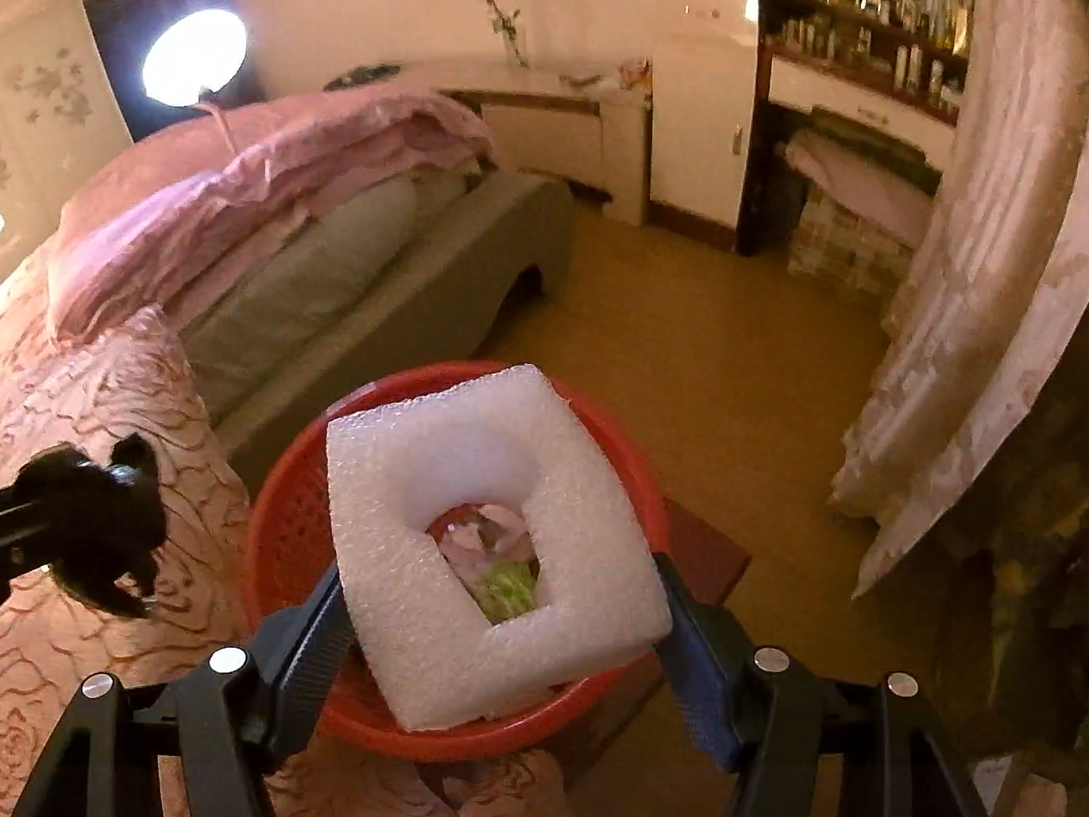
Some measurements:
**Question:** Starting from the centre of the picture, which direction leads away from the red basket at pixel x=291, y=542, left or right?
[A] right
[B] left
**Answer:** A

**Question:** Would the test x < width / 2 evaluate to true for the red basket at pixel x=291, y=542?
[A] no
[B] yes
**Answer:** B

